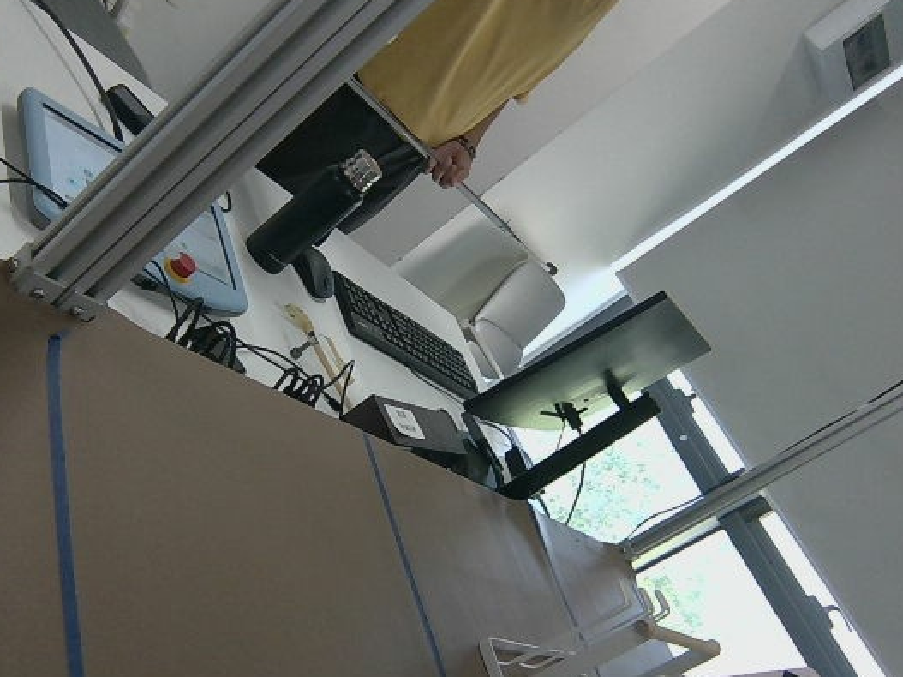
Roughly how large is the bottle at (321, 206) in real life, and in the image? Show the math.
Physical size ≈ 23.2 cm
Endpoints: (257, 263), (374, 160)
Apparent size = √((374 - 257)² + (263 - 160)²) = 156 px
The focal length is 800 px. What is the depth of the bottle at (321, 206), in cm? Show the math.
Depth = focal length × physical size / apparent size = 800 × 23.2 / 156 = 119.0 cm
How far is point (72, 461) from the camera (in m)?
0.53
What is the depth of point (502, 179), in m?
2.41
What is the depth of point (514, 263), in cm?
274.7
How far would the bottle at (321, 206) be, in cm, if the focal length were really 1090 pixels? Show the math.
Depth = focal length × physical size / apparent size = 1090 × 23.2 / 156 = 162.1 cm
